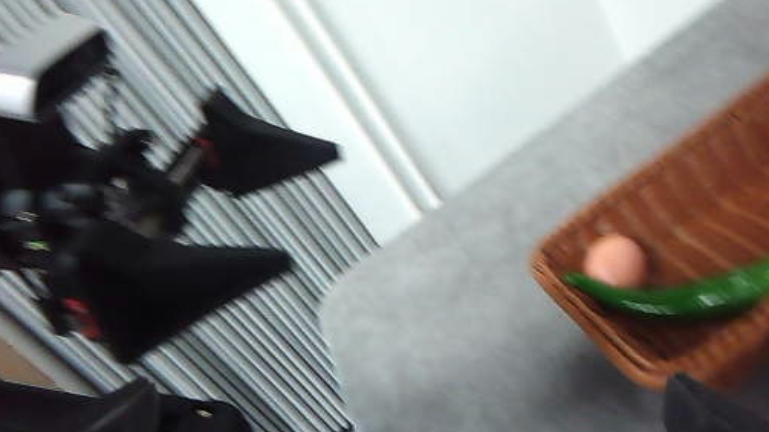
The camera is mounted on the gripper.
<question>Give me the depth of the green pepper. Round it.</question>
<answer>44 cm.</answer>
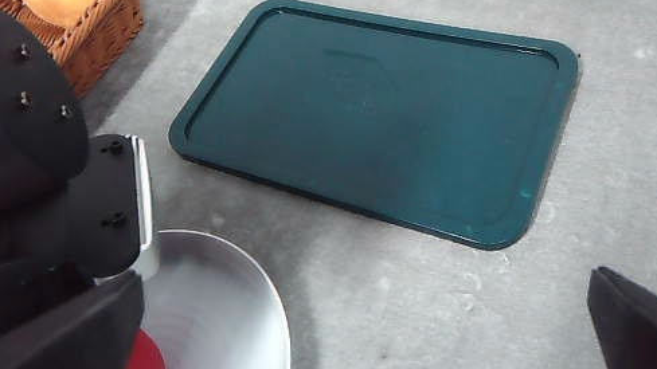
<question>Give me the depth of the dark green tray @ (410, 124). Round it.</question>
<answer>41 cm.</answer>
